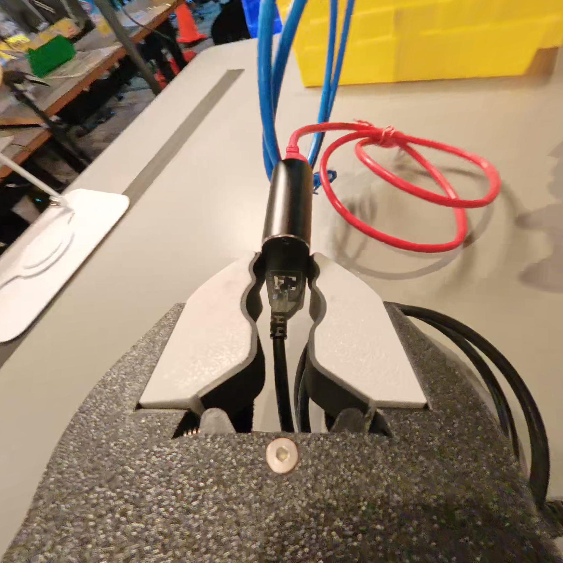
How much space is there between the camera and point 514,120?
0.25 metres

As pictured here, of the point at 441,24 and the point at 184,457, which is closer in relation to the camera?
the point at 184,457

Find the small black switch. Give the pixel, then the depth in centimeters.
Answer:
[288,201], 11.6 centimeters

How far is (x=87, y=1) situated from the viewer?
4.774 feet

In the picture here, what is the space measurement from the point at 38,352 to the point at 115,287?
9.9cm

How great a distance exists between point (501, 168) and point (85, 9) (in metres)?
2.32

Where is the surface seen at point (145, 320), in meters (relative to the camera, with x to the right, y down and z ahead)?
(-0.133, 0.037, 0.260)

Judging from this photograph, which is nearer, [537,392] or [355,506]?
[355,506]

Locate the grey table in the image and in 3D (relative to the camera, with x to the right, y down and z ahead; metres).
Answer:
(174, 235), at (-0.126, -0.056, 0.311)

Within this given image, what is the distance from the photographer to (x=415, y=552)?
4.0cm

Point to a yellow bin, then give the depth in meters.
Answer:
[428,32], 0.269 meters

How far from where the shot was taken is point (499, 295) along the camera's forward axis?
7.05 inches

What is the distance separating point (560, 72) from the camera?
0.26 meters

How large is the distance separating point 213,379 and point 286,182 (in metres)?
0.09

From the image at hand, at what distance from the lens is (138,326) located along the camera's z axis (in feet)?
0.85

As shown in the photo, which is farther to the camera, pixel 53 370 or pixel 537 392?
pixel 53 370

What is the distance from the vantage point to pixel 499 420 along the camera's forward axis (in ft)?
0.49

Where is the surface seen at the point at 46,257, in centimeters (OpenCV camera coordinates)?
(-30.6, -3.3, 34.5)

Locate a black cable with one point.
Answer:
(509, 368)

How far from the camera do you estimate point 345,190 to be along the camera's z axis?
0.876 ft

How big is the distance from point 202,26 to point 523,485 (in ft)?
17.61

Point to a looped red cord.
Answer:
(445, 201)
